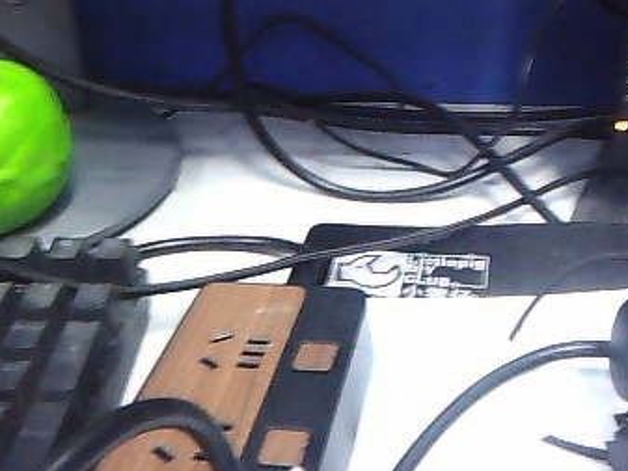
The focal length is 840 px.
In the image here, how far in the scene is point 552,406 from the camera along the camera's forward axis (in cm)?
32.1

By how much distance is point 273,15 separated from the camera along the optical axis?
1.740 feet

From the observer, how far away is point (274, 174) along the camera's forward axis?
18.89 inches

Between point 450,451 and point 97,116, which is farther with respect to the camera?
point 97,116

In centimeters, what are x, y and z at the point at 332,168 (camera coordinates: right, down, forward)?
(1.1, -3.9, 48.5)

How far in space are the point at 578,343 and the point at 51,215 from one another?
252 mm

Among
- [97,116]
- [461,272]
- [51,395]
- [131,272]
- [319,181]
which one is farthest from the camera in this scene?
[97,116]

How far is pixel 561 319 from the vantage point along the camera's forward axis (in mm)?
360

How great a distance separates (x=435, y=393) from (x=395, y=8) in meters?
0.281

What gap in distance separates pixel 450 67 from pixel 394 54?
0.124 feet

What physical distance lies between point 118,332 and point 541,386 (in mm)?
162

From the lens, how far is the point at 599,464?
0.299 m

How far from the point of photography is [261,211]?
17.63 inches

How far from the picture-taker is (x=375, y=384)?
1.100ft

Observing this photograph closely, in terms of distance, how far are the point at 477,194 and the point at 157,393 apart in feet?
0.767

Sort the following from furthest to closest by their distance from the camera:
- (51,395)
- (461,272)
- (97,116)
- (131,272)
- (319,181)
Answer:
(97,116), (319,181), (461,272), (131,272), (51,395)

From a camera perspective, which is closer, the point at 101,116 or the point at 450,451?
the point at 450,451

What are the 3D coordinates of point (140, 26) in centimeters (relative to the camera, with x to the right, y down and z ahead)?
(-11.0, -13.3, 53.4)

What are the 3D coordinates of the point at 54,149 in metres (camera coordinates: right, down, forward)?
(-0.118, -0.039, 0.388)

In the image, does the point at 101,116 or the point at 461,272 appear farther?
the point at 101,116

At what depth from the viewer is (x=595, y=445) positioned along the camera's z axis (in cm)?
30.6

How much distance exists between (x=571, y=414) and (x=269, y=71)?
0.318 meters

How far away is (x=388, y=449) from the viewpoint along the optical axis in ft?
1.010
